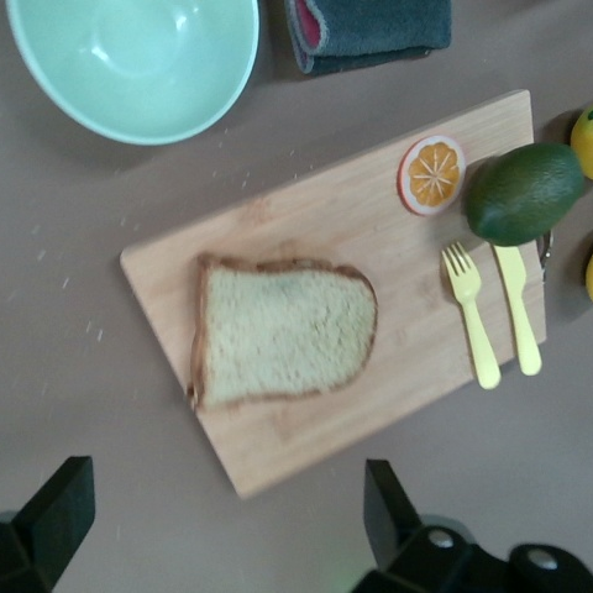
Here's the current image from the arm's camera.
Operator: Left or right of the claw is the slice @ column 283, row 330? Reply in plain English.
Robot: Confirmed: right.
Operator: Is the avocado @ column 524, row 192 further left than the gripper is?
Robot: No.
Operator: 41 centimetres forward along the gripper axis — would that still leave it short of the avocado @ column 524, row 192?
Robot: No.
